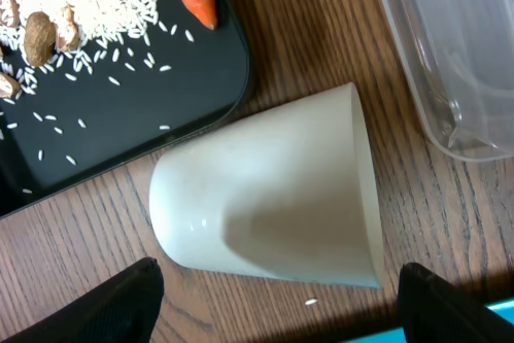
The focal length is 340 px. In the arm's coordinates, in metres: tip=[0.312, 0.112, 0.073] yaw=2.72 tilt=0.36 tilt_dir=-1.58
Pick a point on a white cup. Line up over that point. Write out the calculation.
White cup: at (265, 200)
Spot straight below the gripper: (283, 259)
Gap right in the picture ~ -0.006 m
Gap up in the picture ~ 0.019 m
Picture right, in the arm's axes = (cos(yaw), sin(yaw)) = (cos(2.72), sin(2.72)) = (-0.912, 0.409)
Picture up, in the arm's axes = (-sin(yaw), cos(yaw)) = (-0.409, -0.912)
Move = gap right * picture right + gap up * picture up = -0.006 * (-0.912, 0.409) + 0.019 * (-0.409, -0.912) = (-0.002, -0.020) m
Target = tip + move = (0.312, 0.112) + (-0.002, -0.020) = (0.310, 0.092) m
Length of the move = sqrt((-0.002)**2 + (-0.020)**2) = 0.02010 m
Lined up before moving (within 0.02 m)? 0.02010 >= 0.02, so no
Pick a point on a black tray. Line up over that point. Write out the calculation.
Black tray: at (187, 97)
Spot straight below the gripper: (283, 259)
Gap right in the picture ~ -0.060 m
Gap up in the picture ~ 0.054 m
Picture right, in the arm's axes = (cos(yaw), sin(yaw)) = (cos(2.72), sin(2.72)) = (-0.912, 0.409)
Picture up, in the arm's axes = (-sin(yaw), cos(yaw)) = (-0.409, -0.912)
Move = gap right * picture right + gap up * picture up = -0.060 * (-0.912, 0.409) + 0.054 * (-0.409, -0.912) = (0.033, -0.074) m
Target = tip + move = (0.312, 0.112) + (0.033, -0.074) = (0.345, 0.038) m
Length of the move = sqrt(0.033**2 + (-0.074)**2) = 0.081 m
Lined up before moving (within 0.02 m)? 0.081 >= 0.02, so no
